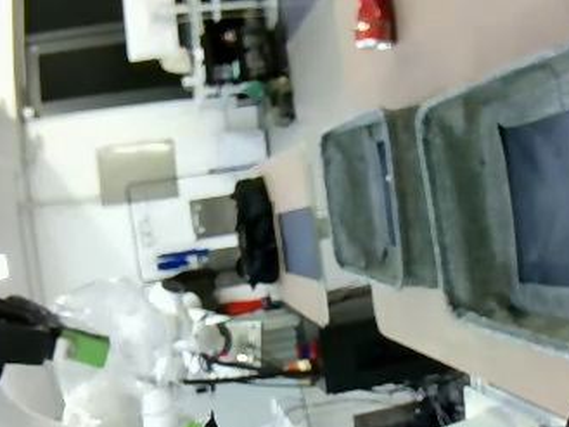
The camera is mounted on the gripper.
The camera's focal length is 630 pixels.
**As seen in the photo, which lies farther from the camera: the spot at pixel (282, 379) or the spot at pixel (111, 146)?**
the spot at pixel (111, 146)

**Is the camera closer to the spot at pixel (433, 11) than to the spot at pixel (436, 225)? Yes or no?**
no

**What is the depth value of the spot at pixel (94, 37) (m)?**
5.7 m

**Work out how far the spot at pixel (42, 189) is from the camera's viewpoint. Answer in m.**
5.5 m

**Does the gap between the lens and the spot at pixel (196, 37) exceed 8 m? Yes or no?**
no

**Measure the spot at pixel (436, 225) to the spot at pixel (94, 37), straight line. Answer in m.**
5.6 m

